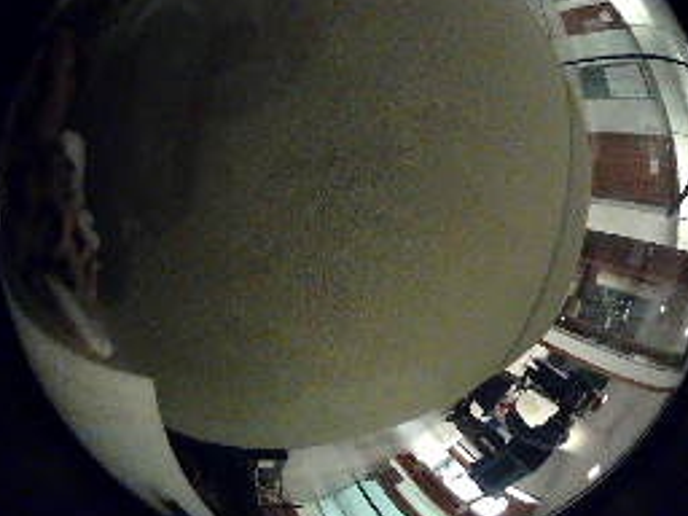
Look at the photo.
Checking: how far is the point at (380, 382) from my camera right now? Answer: approx. 15.4 centimeters
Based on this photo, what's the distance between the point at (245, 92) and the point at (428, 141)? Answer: approx. 9.4 centimeters
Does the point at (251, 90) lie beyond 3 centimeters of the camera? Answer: yep
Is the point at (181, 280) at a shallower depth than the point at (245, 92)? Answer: nope
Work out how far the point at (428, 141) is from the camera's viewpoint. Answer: approx. 9.2 centimeters
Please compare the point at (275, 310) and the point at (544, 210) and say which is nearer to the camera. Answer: the point at (275, 310)
